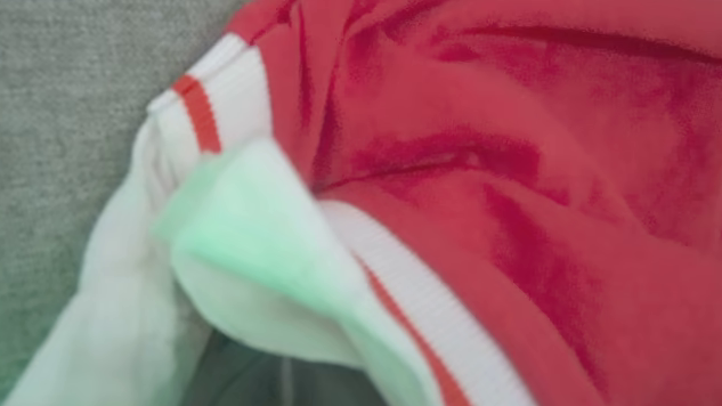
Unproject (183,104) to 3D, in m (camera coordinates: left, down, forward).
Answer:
(0.028, -0.015, 0.085)

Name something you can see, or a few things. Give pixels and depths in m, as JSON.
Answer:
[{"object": "garment", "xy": [592, 56], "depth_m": 0.133}]

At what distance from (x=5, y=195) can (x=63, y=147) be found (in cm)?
1.1

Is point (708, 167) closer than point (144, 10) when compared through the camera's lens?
No

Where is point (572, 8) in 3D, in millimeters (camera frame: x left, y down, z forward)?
(-45, -42, 124)

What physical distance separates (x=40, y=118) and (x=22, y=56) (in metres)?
0.010

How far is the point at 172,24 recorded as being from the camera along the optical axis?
0.092 metres

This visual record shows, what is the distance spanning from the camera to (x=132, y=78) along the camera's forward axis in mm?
88

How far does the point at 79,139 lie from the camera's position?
0.083m

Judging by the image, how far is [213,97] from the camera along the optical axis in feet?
0.276

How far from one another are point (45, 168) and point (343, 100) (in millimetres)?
50

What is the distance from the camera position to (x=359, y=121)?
96mm

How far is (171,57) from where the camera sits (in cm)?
9.1

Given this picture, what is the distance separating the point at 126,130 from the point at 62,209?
0.62 inches

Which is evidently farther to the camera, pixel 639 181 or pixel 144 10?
pixel 639 181

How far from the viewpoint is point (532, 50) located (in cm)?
12.5

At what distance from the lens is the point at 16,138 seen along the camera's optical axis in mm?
79
